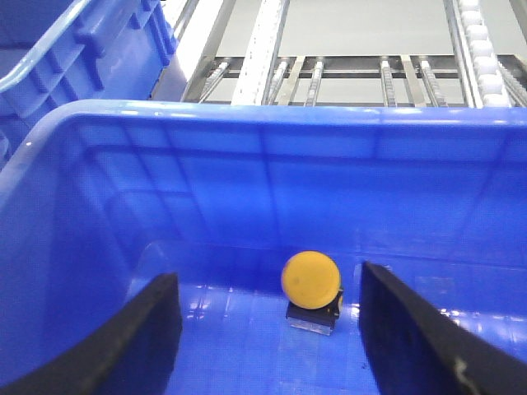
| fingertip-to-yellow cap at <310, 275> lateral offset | right: 2.8 centimetres |
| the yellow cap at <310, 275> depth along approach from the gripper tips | 13.2 centimetres |
